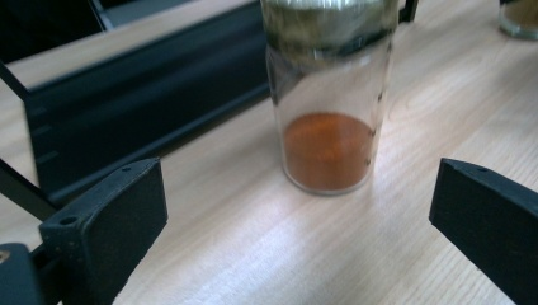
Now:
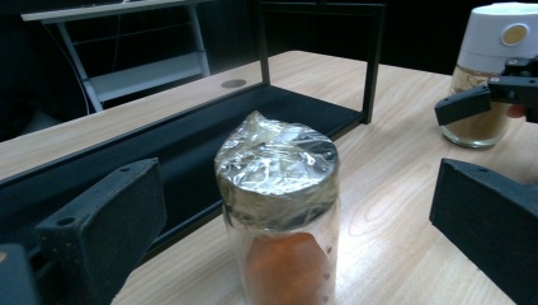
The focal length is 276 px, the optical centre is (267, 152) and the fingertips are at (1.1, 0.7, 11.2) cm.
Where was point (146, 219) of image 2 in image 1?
[189, 105]
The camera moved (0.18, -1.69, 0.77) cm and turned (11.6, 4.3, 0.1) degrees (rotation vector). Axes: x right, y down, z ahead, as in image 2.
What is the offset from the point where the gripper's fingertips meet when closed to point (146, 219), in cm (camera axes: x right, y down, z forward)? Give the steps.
Match in image 1: (189, 105)
Lens distortion: small
Corrected for the turn = (189, 105) rotated by (-11.6, -4.3, -0.1) degrees = (167, 161)
Parallax in y = 161 − 219 = -58 px
Pixels from centre = 161 − 152 = 9 px
Depth = (focal length × move down − pixels from centre × move ahead) ÷ parallax = (276 × (-1.69) − 9 × 0.77) ÷ (-58) = (-466.44 − 6.93) ÷ (-58) = -473.37 ÷ (-58) = 8.2 cm
Right of the camera = (x − centre x) × depth ÷ focal length = (146 − 267) × 8.2 ÷ 276 = -3.6 cm
Down from the camera = (y − centre y) × depth ÷ focal length = (219 − 152) × 8.2 ÷ 276 = 2.0 cm
From the fingertips = (right, down, depth) − fingertips = (-3.6, 2.0, 8.2) − (1.1, 0.7, 11.2) = (-4.7, 1.3, -3.0) cm
Between the fingers? maybe
